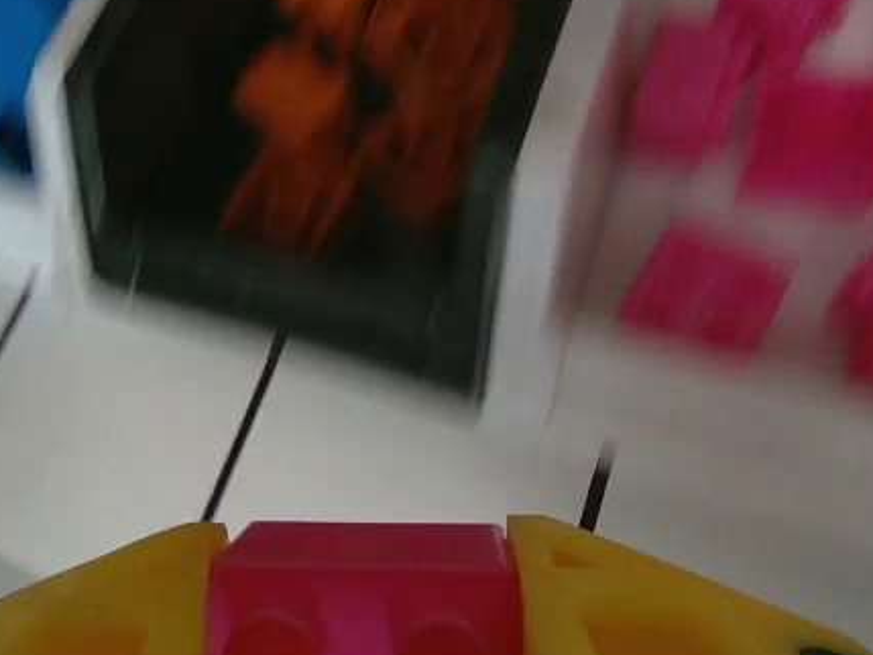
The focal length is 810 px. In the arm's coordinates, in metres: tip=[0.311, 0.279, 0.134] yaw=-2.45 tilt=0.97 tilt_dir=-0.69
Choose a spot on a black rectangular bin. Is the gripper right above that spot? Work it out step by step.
Black rectangular bin: pixel (165, 151)
Going straight down, the gripper lands at: (361, 567)
Gap right in the picture ≈ -0.079 m
Gap up in the picture ≈ 0.132 m
Picture right, in the arm's axes = (cos(yaw), sin(yaw)) = (cos(-2.45), sin(-2.45)) = (-0.770, -0.638)
Picture up, in the arm's axes = (-sin(yaw), cos(yaw)) = (0.638, -0.770)
Move = gap right × picture right + gap up × picture up = -0.079 × (-0.770, -0.638) + 0.132 × (0.638, -0.770) = (0.145, -0.051) m
New position = tip + move = (0.311, 0.279) + (0.145, -0.051) = (0.456, 0.228) m
Distance to move = √(0.145² + (-0.051)²) = 0.154 m
Lined up (within 0.02 m)? 0.154 ≥ 0.02, so no
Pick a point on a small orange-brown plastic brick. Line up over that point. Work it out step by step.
Small orange-brown plastic brick: pixel (292, 94)
Going straight down, the gripper lands at: (361, 567)
Gap right in the picture ≈ -0.042 m
Gap up in the picture ≈ 0.147 m
Picture right, in the arm's axes = (cos(yaw), sin(yaw)) = (cos(-2.45), sin(-2.45)) = (-0.770, -0.638)
Picture up, in the arm's axes = (-sin(yaw), cos(yaw)) = (0.638, -0.770)
Move = gap right × picture right + gap up × picture up = -0.042 × (-0.770, -0.638) + 0.147 × (0.638, -0.770) = (0.126, -0.086) m
New position = tip + move = (0.311, 0.279) + (0.126, -0.086) = (0.437, 0.193) m
Distance to move = √(0.126² + (-0.086)²) = 0.153 m
Lined up already (within 0.02 m)? 0.153 ≥ 0.02, so no
